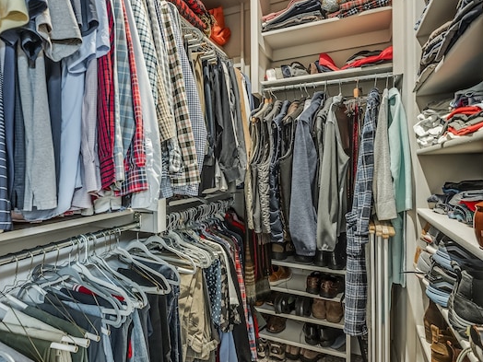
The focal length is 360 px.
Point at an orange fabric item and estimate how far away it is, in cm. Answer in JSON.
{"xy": [219, 28], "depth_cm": 235.0}
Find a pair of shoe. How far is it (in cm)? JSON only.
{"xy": [323, 336], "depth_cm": 201.7}
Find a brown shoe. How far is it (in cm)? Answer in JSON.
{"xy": [432, 320], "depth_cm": 143.3}
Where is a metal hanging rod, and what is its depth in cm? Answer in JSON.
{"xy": [332, 82], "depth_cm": 197.8}
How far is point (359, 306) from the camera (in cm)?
168.0
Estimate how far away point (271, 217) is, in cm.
185.1
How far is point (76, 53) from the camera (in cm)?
100.0
